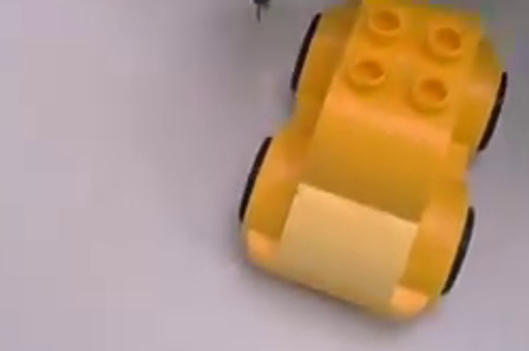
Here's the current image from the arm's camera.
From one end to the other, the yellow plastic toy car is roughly 8.0 cm.
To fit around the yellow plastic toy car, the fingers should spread 4.7 cm.
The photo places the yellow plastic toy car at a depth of 21.0 cm.
